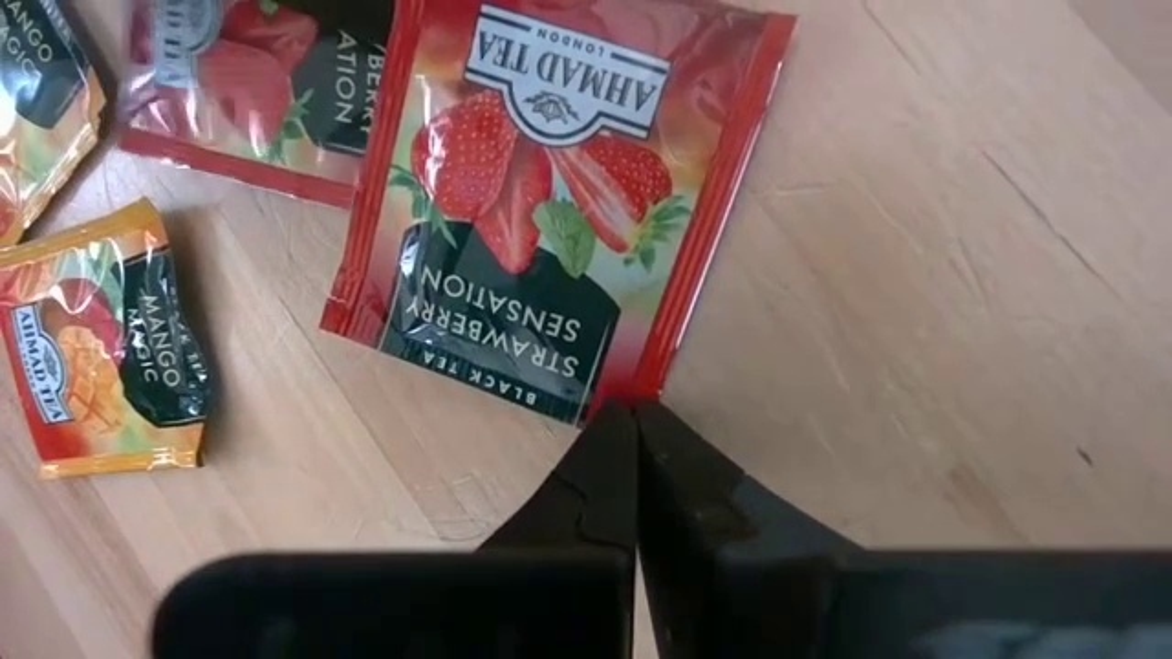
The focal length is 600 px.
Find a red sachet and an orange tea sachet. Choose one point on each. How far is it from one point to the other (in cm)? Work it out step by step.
Red sachet: at (572, 108), depth ≈ 10.3 cm
Orange tea sachet: at (103, 350), depth ≈ 14.9 cm
Gap across the image ≈ 12.7 cm
Depth gap = 14.9 - 10.3 = 4.6 cm
Distance = √(gap across the image² + depth gap²) = √(12.7² + 4.6²) = 13.5 cm
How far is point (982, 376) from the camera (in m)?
0.09
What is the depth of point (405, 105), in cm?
11.3
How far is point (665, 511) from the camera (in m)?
0.08
